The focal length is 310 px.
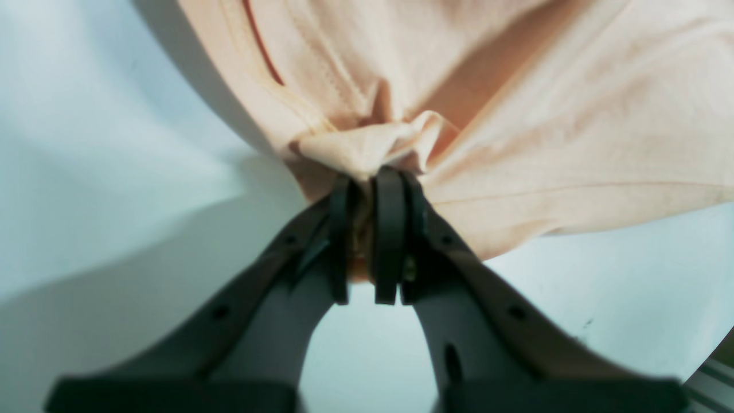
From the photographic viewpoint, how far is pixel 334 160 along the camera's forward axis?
105 mm

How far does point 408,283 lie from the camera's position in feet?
0.32

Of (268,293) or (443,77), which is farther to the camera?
(443,77)

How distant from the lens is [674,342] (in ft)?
0.64

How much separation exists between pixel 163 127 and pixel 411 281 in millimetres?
97

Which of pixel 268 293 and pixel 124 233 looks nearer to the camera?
pixel 268 293

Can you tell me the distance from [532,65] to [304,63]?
3.62 inches

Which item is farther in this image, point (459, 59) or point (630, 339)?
point (630, 339)

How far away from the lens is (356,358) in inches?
5.13

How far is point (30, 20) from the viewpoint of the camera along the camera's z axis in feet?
0.28

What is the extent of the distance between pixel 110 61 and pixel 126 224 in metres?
0.05

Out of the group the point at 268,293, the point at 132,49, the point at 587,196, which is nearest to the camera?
the point at 268,293

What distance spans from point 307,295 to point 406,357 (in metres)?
0.07

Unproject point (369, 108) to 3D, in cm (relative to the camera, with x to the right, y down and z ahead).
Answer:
(-0.1, -3.8, 11.8)

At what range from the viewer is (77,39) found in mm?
91

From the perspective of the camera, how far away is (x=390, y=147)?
0.375 feet

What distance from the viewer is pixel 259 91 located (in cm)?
10.5

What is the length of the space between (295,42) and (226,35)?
2.2 cm

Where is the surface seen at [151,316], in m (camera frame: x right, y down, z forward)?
(-0.080, 0.038, 0.112)

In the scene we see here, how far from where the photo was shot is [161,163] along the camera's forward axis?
106mm

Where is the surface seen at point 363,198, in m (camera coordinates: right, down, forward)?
(-0.003, -0.004, 0.104)

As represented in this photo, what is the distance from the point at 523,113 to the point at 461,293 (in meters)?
0.10

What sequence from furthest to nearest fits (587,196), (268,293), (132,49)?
(587,196), (132,49), (268,293)
